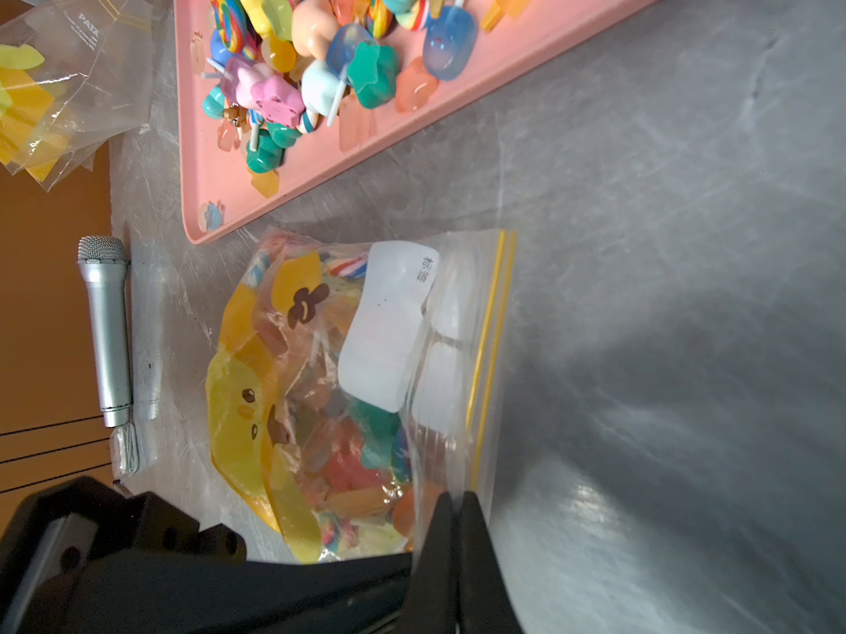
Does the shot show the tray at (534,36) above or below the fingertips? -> above
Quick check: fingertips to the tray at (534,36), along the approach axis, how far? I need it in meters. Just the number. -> 0.080
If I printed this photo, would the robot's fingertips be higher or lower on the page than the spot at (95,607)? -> higher
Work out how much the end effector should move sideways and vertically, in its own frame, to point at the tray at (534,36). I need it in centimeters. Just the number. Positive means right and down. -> [2.4, -11.1]
